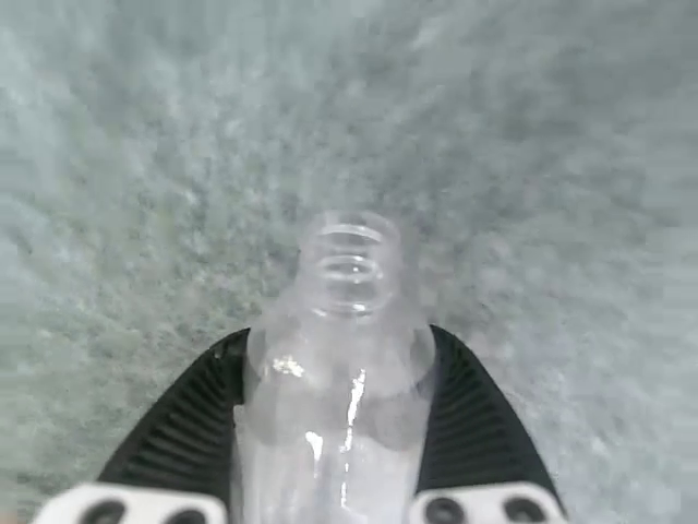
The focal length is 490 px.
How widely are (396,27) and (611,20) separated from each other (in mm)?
51

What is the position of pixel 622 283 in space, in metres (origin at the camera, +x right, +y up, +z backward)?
(0.079, -0.006, -0.148)

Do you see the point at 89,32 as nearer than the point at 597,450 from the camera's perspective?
Yes

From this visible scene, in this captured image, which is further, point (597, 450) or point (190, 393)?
point (597, 450)

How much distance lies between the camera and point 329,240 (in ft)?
0.443

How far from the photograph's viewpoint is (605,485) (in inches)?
7.25

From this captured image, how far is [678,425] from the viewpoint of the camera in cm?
17.2

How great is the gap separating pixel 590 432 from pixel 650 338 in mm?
41

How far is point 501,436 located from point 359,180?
0.074 meters

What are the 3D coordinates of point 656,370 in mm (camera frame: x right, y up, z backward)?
(98, -35, -162)

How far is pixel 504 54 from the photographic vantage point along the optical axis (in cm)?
12.0

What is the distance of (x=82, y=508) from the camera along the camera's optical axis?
0.071m

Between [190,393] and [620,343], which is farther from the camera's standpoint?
[620,343]

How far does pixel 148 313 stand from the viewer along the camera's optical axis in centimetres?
15.3

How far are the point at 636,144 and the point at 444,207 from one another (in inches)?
2.05

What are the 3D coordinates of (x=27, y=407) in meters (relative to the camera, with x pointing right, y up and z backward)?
(-0.114, -0.050, -0.170)

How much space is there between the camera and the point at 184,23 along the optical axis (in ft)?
0.386

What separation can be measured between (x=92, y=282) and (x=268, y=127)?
7.3 centimetres

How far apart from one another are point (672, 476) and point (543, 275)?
0.338 feet

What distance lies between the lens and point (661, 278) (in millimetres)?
148

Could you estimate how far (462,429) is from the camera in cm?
9.6
